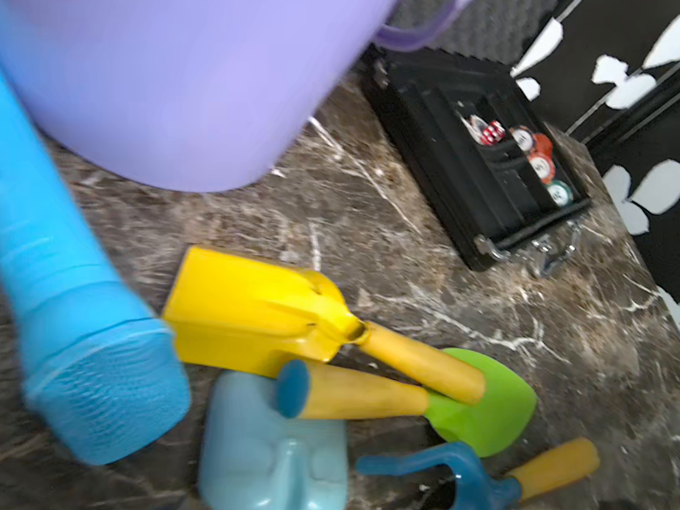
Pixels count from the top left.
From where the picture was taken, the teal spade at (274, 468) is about 18 centimetres away.
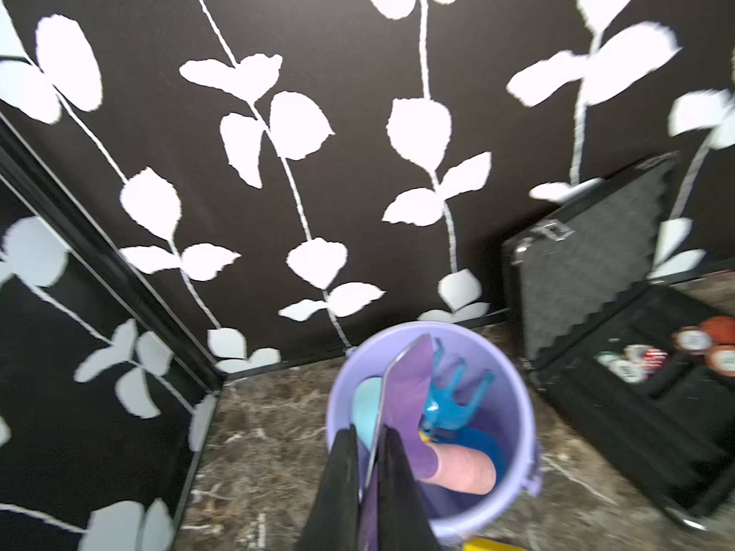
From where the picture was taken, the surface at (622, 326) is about 50 centimetres away.
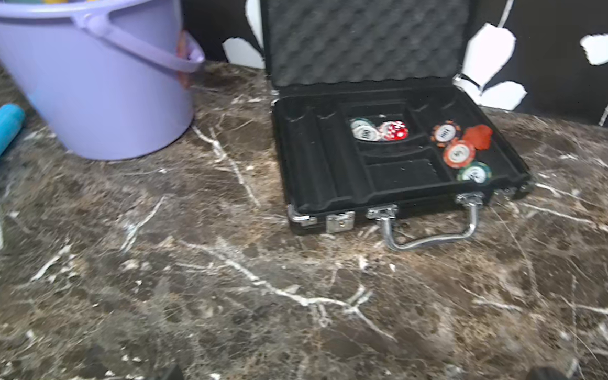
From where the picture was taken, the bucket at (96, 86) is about 37 centimetres away.
